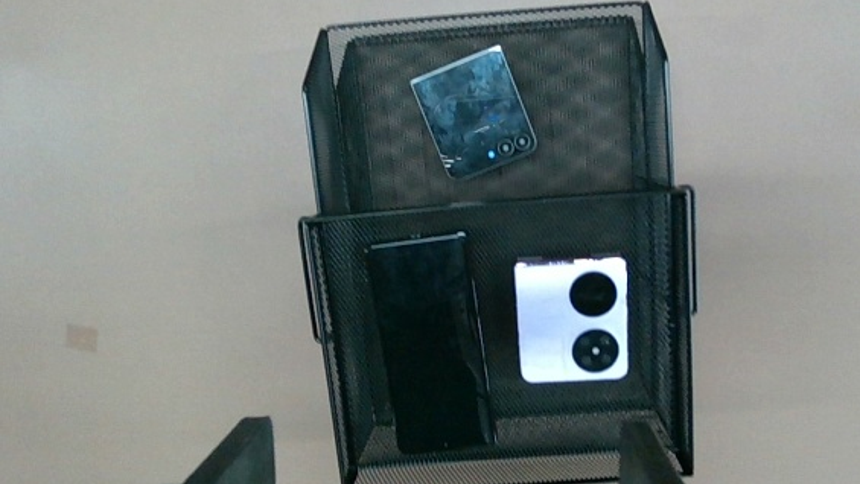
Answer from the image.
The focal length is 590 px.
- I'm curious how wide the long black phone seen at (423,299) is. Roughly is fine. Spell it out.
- Seven centimetres.
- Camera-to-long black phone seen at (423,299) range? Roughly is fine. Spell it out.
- Forty centimetres.
